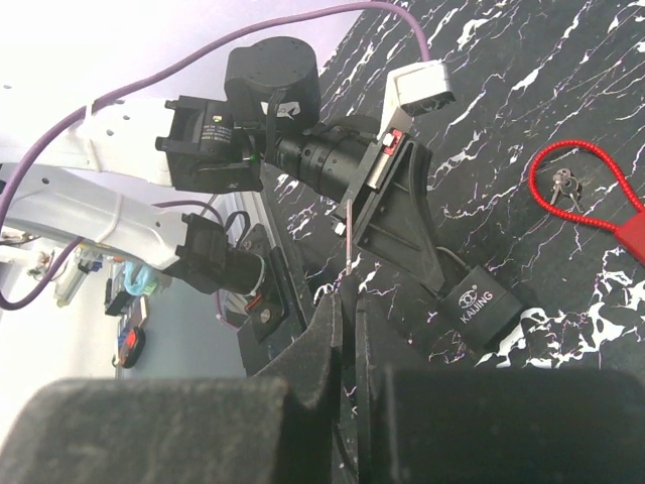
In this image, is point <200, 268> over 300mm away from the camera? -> yep
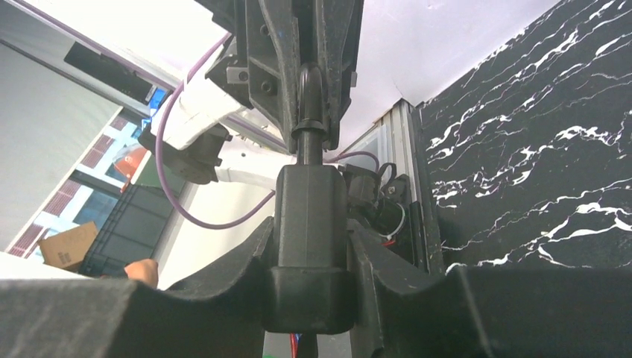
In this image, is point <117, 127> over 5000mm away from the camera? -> nope
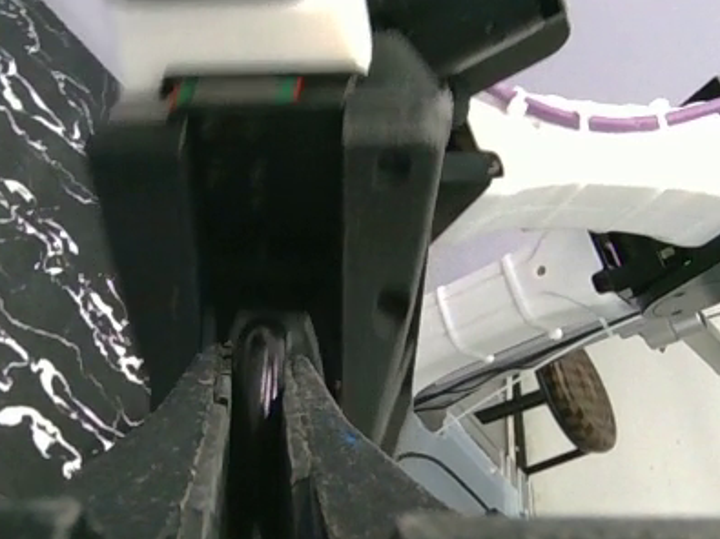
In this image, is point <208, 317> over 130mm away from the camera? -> yep
